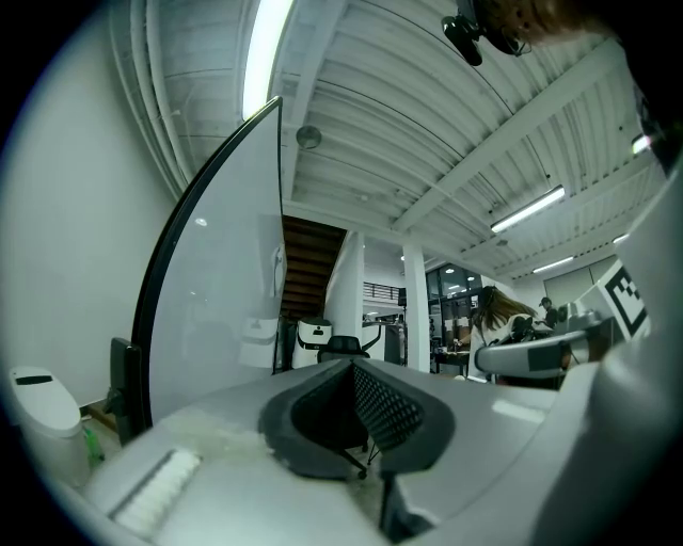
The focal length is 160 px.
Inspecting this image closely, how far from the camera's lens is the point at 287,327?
8.612 ft

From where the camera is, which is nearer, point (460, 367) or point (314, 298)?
point (460, 367)

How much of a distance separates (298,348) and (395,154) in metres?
2.745

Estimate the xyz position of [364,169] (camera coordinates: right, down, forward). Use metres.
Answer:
(0.225, -1.186, 1.603)

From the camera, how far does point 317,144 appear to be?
41.44 inches

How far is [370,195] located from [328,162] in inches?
27.27

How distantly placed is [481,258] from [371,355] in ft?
10.636

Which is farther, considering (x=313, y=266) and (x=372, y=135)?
(x=313, y=266)

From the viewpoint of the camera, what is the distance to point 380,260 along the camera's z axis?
3611 millimetres

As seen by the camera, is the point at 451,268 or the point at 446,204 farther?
the point at 451,268

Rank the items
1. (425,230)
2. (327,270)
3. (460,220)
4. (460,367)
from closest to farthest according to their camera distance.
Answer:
1. (460,367)
2. (460,220)
3. (425,230)
4. (327,270)

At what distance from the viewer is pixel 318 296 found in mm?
3306

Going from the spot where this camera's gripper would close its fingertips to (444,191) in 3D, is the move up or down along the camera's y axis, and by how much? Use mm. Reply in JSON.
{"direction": "up", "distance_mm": 978}

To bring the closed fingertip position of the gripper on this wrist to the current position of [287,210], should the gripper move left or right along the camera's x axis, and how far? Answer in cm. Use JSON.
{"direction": "left", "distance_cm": 74.8}

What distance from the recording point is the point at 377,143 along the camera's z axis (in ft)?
4.327

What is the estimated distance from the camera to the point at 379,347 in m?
2.211

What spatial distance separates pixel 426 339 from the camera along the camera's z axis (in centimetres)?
197.0

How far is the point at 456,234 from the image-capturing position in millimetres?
2545

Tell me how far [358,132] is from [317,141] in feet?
1.657

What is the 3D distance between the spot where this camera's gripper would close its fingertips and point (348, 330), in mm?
2083

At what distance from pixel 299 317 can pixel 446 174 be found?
11.001ft

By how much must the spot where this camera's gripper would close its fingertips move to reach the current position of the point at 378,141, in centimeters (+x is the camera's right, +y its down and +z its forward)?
(32.5, -136.6, 118.5)

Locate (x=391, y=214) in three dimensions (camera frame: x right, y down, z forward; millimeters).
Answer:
(700, -902, 2278)

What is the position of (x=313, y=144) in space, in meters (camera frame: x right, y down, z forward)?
(-0.242, -1.021, 1.045)

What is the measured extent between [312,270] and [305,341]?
1.277 m

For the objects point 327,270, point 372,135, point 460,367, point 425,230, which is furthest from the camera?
point 327,270

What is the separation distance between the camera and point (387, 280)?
3727 mm
